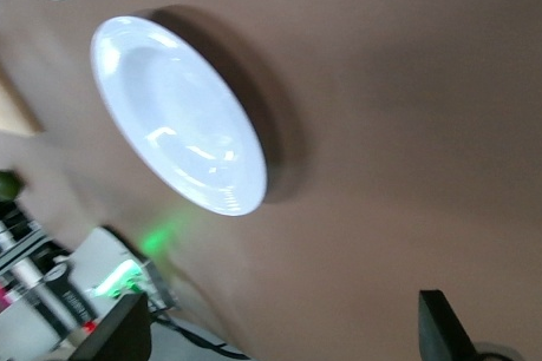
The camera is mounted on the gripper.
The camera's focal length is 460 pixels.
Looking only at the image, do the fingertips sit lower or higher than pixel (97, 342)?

Higher.

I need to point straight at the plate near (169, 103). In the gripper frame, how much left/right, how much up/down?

Left by 135 mm, up by 53 mm.

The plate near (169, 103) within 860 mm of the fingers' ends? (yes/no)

Yes.

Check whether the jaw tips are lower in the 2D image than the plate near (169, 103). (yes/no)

Yes.

